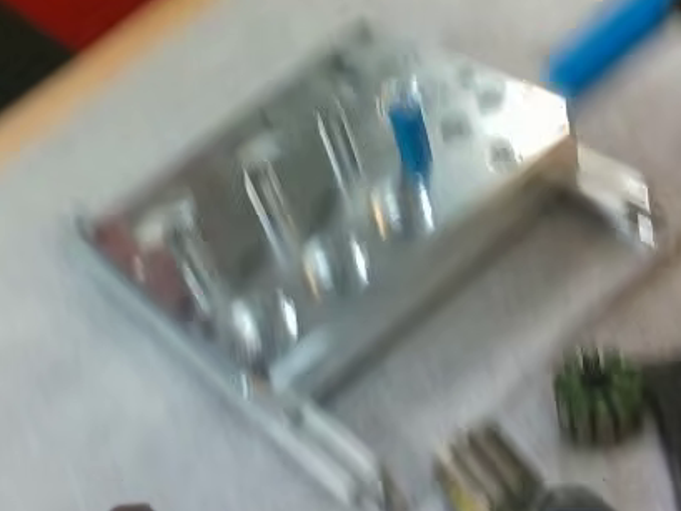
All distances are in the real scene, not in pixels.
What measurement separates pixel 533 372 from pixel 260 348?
0.140m

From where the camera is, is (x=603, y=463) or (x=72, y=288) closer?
(x=603, y=463)

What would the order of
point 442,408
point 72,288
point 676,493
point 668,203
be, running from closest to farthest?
point 676,493, point 442,408, point 668,203, point 72,288

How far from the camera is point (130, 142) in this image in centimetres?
73.1

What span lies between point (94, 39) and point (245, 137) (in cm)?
63.5

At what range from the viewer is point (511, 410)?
0.510 m

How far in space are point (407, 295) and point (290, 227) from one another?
0.076 m

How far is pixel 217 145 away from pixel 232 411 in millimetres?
166

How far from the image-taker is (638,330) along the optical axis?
0.522 metres

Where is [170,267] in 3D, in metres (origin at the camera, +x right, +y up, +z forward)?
(-0.094, -0.006, 0.555)

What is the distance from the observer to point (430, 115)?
0.588m

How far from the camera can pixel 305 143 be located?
0.598 meters

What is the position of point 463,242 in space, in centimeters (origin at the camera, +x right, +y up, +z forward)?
(6.6, 0.7, 54.2)

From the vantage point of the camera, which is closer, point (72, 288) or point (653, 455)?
point (653, 455)

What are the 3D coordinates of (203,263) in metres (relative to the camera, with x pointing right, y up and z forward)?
(-0.072, -0.004, 0.531)

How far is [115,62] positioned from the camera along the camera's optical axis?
808 mm

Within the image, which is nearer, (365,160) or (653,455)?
(653,455)

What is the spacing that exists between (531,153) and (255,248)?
0.157 meters

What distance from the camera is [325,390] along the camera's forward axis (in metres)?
0.543

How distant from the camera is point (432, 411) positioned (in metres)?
0.520

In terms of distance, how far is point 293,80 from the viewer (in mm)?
637

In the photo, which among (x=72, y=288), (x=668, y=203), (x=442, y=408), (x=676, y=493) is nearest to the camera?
(x=676, y=493)

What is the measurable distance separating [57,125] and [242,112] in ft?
0.678
